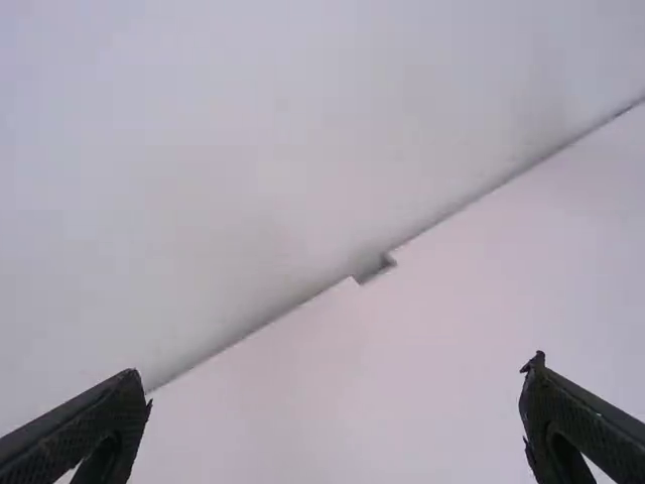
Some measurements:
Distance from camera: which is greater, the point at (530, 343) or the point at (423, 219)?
the point at (423, 219)
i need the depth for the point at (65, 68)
about 14.1 inches
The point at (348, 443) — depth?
about 16.0 inches
